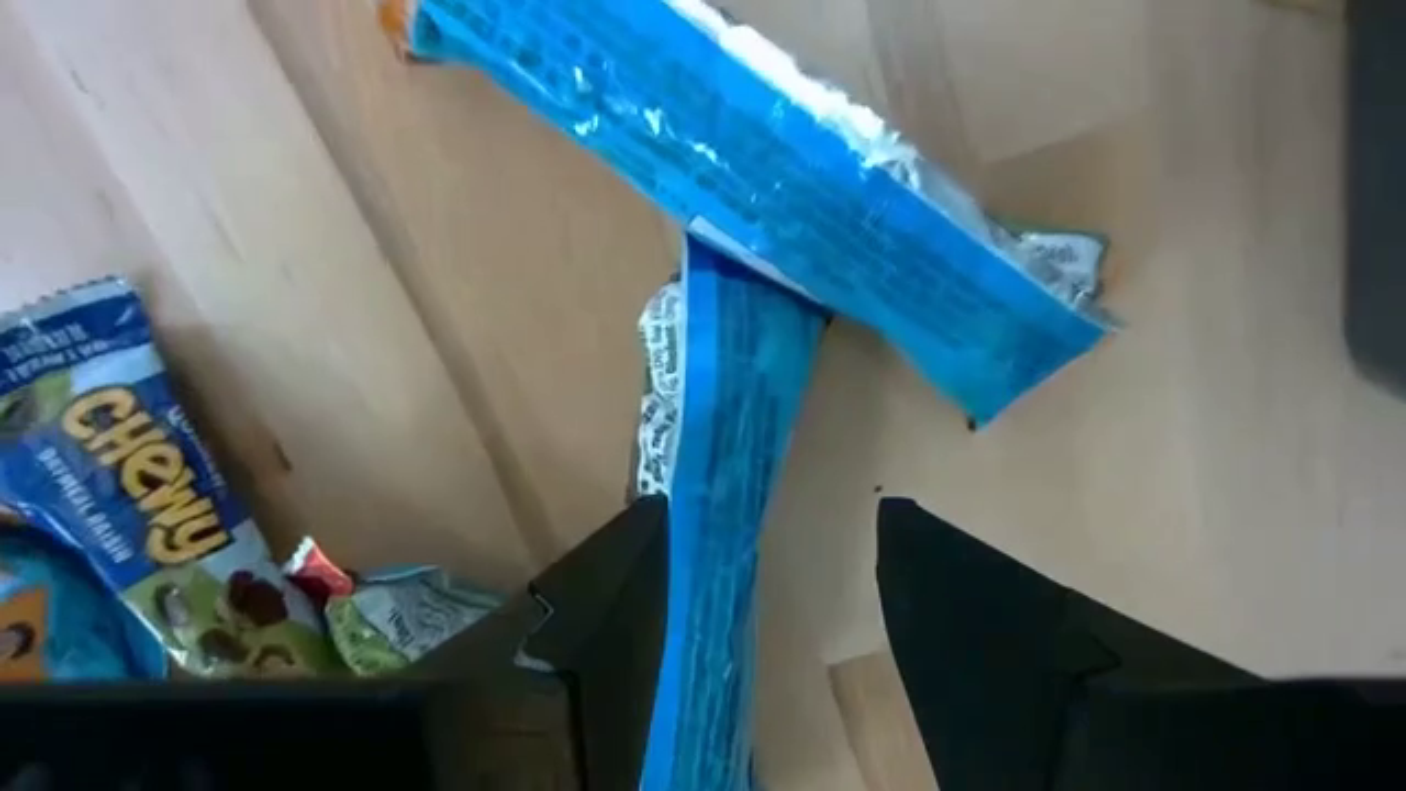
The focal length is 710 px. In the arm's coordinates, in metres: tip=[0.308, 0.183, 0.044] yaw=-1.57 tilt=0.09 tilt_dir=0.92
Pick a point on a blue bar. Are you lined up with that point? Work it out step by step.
Blue bar: pixel (719, 506)
Spot straight below the gripper: (774, 490)
Offset right in the picture ≈ -0.009 m
Offset up in the picture ≈ -0.001 m
Picture right, in the arm's axes = (cos(yaw), sin(yaw)) = (cos(-1.57), sin(-1.57)) = (0.001, -1.000)
Picture up, in the arm's axes = (-sin(yaw), cos(yaw)) = (1.000, 0.001)
Move = offset right × picture right + offset up × picture up = -0.009 × (0.001, -1.000) + (-0.001) × (1.000, 0.001) = (-0.001, 0.009) m
Goal = tip + move = (0.308, 0.183) + (-0.001, 0.009) = (0.307, 0.192) m
Length of the move = √((-0.001)² + 0.009²) = 0.009 m
Lined up (within 0.02 m)? 0.009 < 0.02, so yes
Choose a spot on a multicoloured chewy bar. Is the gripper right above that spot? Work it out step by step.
Multicoloured chewy bar: pixel (132, 495)
Spot straight below the gripper: (774, 490)
Offset right in the picture ≈ -0.110 m
Offset up in the picture ≈ 0.000 m
Picture right, in the arm's axes = (cos(yaw), sin(yaw)) = (cos(-1.57), sin(-1.57)) = (0.001, -1.000)
Picture up, in the arm's axes = (-sin(yaw), cos(yaw)) = (1.000, 0.001)
Move = offset right × picture right + offset up × picture up = -0.110 × (0.001, -1.000) + 0.000 × (1.000, 0.001) = (0.000, 0.110) m
Goal = tip + move = (0.308, 0.183) + (0.000, 0.110) = (0.308, 0.293) m
Length of the move = √(0.000² + 0.110²) = 0.110 m
Lined up (within 0.02 m)? 0.110 ≥ 0.02, so no
